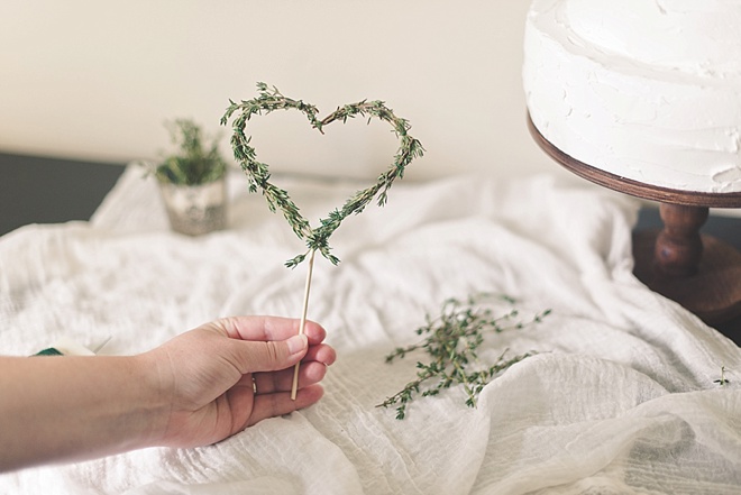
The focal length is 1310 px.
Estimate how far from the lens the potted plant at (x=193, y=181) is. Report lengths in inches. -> 43.4 in
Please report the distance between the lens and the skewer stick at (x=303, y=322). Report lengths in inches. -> 34.6 in
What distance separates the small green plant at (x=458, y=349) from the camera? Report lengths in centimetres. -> 95.2 cm
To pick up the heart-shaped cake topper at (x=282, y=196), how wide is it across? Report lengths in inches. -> 4.5 in
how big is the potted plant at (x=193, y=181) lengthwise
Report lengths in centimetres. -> 9.7 cm
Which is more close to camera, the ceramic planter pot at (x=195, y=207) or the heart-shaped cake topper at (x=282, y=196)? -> the heart-shaped cake topper
